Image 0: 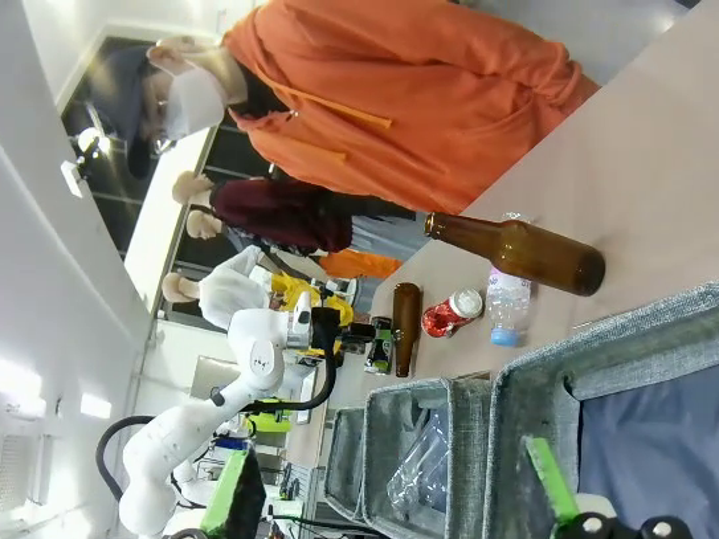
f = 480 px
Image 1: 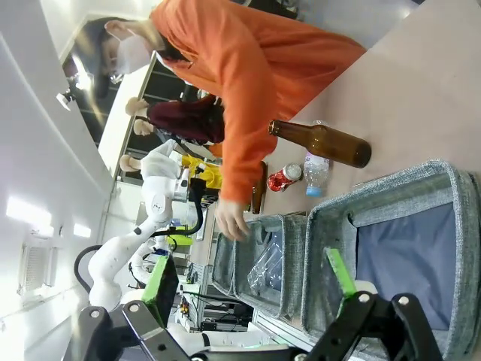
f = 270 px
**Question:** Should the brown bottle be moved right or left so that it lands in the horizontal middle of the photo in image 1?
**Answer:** left

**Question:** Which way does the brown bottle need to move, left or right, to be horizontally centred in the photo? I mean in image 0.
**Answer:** left

